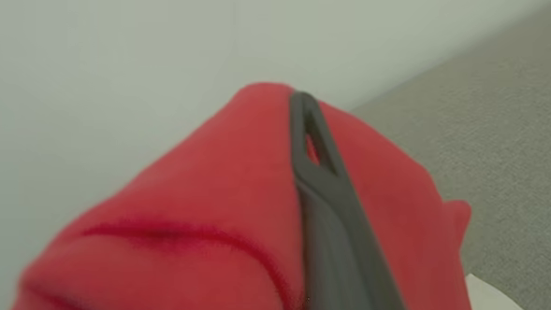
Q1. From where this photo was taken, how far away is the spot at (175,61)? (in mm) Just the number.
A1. 457

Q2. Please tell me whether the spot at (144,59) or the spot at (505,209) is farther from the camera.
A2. spot at (144,59)

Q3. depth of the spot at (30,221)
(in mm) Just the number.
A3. 481

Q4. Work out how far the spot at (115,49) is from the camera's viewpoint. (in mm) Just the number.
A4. 421

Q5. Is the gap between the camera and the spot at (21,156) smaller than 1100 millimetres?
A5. yep

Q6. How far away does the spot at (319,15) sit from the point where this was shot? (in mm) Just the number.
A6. 511

